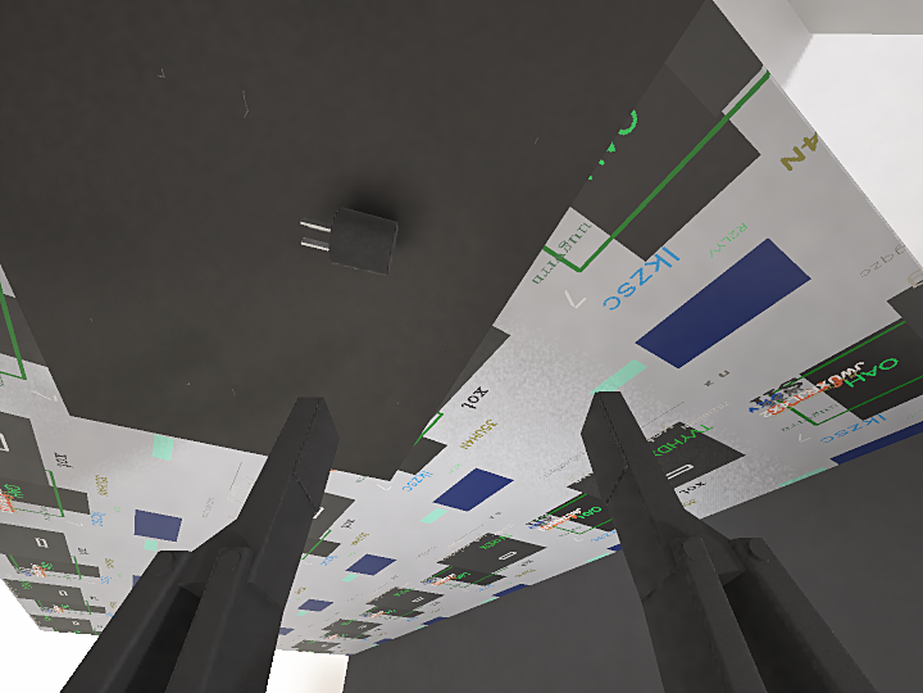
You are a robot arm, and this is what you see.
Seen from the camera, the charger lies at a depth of 200 millimetres.
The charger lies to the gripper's left.
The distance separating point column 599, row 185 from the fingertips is 174 millimetres.
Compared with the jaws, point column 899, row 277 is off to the right.
